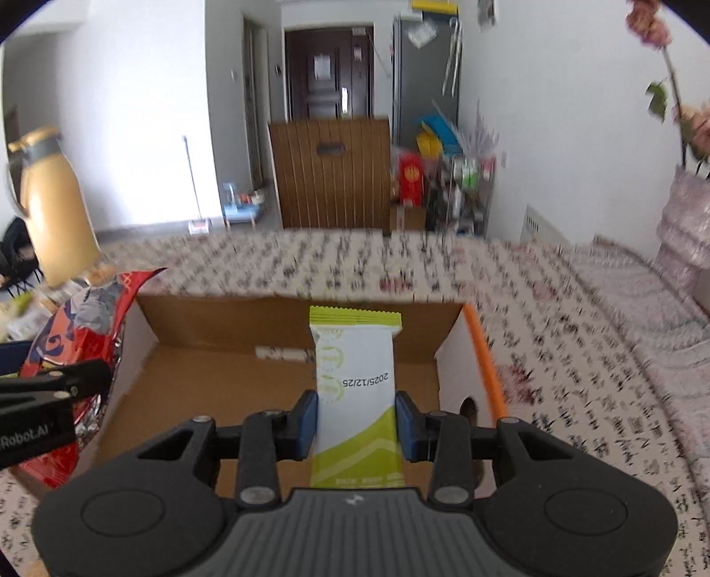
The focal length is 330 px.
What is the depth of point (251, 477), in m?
0.06
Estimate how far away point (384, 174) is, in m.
1.00
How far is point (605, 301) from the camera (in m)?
0.37
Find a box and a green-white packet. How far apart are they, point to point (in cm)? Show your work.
Box: at (191, 361), depth ≈ 30.1 cm
Green-white packet: at (356, 449), depth ≈ 11.7 cm
Difference across the image ≈ 16.6 cm
Depth difference = 30.1 - 11.7 = 18.4 cm
Distance = √(difference across the image² + depth difference²) = √(16.6² + 18.4²) = 24.8 cm
